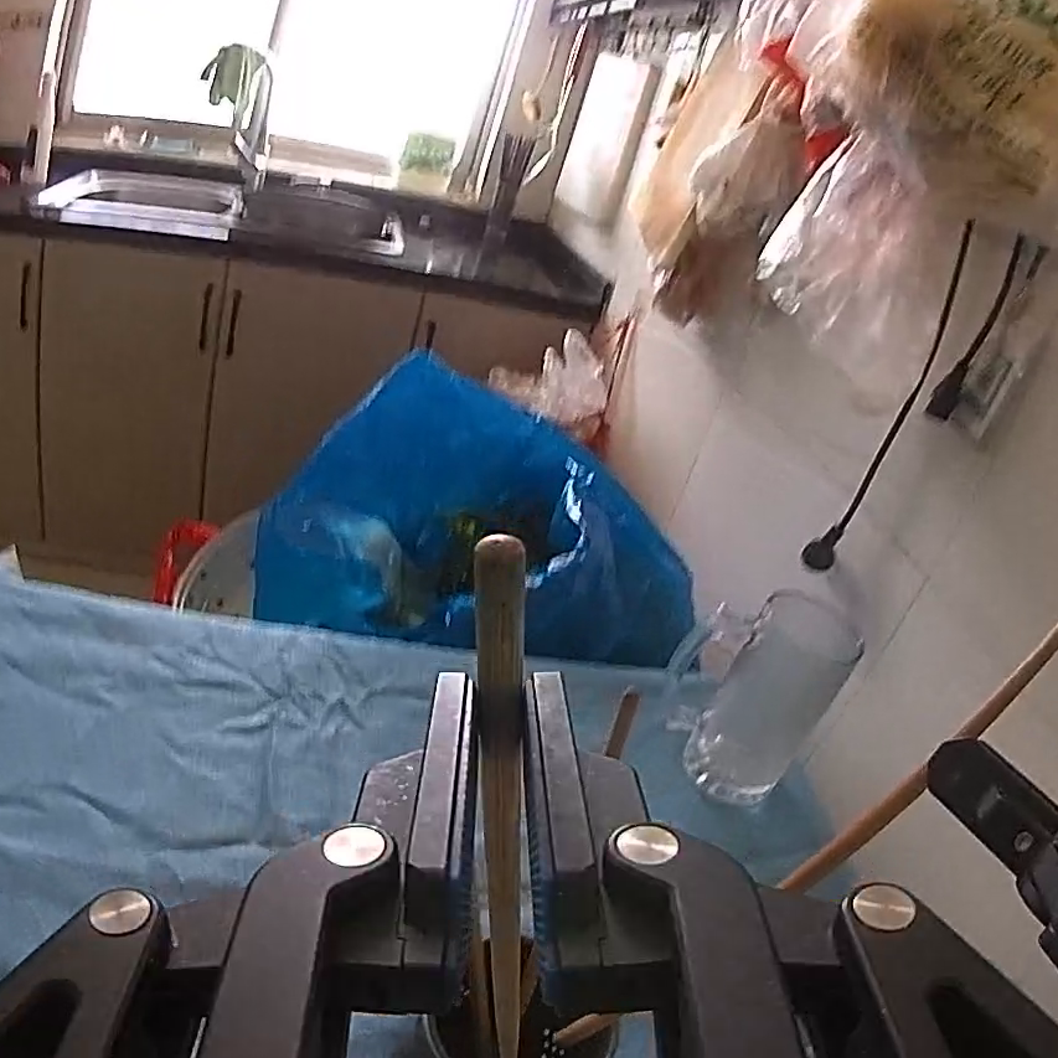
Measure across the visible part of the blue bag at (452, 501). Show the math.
True size ≈ 39.0 cm
Opposite edges: (293, 479), (657, 530)
Size in pixels = √((657 − 293)² + (530 − 479)²) = 368 px
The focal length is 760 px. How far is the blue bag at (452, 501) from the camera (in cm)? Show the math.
Distance from the camera = focal length × true size / size in pixels = 760 × 39.0 / 368 = 80.5 cm
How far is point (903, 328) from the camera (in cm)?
61.9
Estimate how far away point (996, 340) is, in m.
0.539
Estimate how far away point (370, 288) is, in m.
1.335
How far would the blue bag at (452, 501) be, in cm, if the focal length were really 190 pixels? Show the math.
Distance from the camera = focal length × true size / size in pixels = 190 × 39.0 / 368 = 20.1 cm
